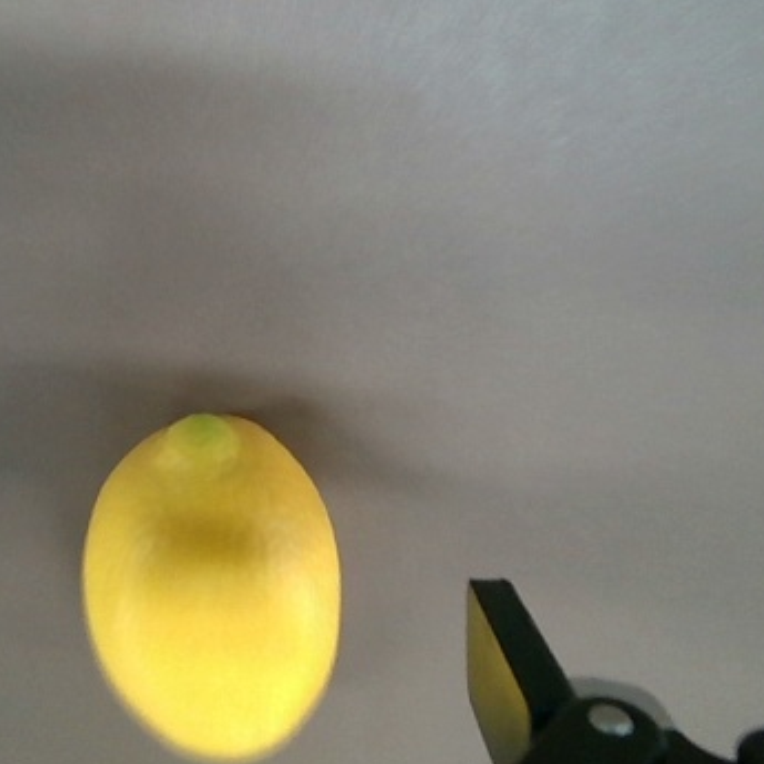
object width the lemon:
6.1 centimetres
